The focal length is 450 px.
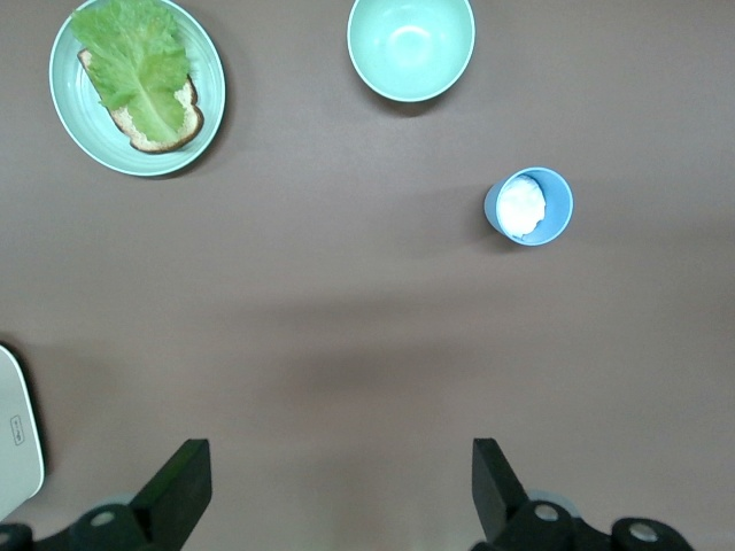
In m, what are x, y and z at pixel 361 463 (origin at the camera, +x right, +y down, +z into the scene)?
(-0.014, 0.257, 0.623)

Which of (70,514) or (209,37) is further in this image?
(70,514)

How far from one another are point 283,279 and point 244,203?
0.107 m

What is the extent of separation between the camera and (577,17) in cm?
51.6

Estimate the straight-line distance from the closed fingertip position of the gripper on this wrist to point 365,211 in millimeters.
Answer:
421

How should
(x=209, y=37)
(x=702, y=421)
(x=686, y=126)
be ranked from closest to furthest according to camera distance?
1. (x=209, y=37)
2. (x=686, y=126)
3. (x=702, y=421)

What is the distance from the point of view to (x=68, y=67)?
1.693ft

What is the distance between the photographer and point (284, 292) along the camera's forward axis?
0.577 metres

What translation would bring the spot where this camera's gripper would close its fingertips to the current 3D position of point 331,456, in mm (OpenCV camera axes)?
(-45, 184, 457)

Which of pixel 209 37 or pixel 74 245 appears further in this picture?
pixel 74 245

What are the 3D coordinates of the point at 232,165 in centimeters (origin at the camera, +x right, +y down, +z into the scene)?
(-17.1, -14.1, 54.7)

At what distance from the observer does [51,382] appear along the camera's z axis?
60.0 centimetres

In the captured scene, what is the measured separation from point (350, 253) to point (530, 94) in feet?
0.951

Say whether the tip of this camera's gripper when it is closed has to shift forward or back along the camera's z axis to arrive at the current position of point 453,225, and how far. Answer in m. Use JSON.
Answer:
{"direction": "forward", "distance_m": 0.397}

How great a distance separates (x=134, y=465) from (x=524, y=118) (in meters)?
0.698

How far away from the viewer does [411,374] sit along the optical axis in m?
0.598

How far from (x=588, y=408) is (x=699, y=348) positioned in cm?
16.6

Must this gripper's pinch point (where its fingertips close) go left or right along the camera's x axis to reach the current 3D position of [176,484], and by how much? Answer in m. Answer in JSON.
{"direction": "left", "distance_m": 0.044}

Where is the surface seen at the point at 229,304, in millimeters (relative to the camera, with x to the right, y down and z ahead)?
(-185, 32, 580)

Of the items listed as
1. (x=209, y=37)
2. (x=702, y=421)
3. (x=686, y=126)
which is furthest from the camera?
(x=702, y=421)

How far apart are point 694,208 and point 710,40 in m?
0.195

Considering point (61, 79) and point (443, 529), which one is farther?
point (443, 529)

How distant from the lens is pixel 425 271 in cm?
57.2

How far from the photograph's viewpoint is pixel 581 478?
62.8cm

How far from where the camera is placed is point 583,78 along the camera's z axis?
529 millimetres

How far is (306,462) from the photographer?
0.623m

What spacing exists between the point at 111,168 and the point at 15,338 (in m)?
0.268
